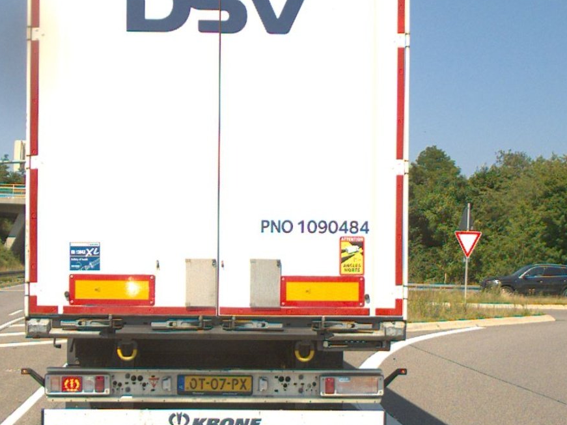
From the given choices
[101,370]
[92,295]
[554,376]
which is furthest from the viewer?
[554,376]

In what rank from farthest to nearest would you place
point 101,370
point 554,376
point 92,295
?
point 554,376
point 101,370
point 92,295

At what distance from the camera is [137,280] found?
687cm

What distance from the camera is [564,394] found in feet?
43.1

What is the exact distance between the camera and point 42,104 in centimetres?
691

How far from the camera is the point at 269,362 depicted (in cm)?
952

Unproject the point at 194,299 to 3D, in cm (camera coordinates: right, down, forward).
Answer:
(-62, 58, 723)

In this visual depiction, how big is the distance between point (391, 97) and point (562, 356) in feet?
42.1

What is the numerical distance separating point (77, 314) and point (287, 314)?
4.56 ft

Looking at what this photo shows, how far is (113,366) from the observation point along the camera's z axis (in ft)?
28.3

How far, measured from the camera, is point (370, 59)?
7.53 meters

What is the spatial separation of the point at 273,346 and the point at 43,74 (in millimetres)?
3162

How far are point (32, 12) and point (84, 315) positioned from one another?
74.3 inches

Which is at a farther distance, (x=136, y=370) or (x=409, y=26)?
(x=136, y=370)

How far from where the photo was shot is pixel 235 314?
22.7 ft

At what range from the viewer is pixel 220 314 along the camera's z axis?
691cm

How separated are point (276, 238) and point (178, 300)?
80cm

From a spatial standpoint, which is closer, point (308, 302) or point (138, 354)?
point (308, 302)

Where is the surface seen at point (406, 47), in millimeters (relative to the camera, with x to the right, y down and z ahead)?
(860, -1107, 7522)

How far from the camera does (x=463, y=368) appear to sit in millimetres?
15856

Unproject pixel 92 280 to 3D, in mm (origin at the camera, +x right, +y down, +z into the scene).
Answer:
(-1259, 423, 6831)

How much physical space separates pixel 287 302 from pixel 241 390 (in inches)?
29.6

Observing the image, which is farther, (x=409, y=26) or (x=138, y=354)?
(x=138, y=354)
